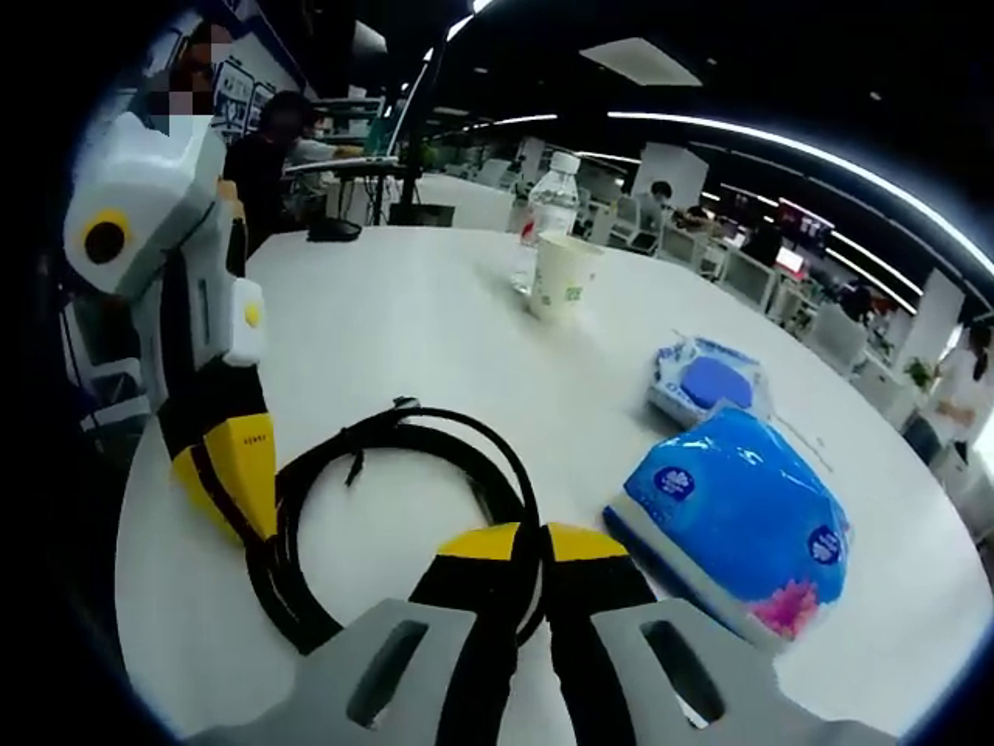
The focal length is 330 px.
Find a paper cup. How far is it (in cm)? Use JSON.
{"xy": [564, 271], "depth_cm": 30.9}
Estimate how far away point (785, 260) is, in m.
2.49
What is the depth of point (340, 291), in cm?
31.0
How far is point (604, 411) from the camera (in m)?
0.24
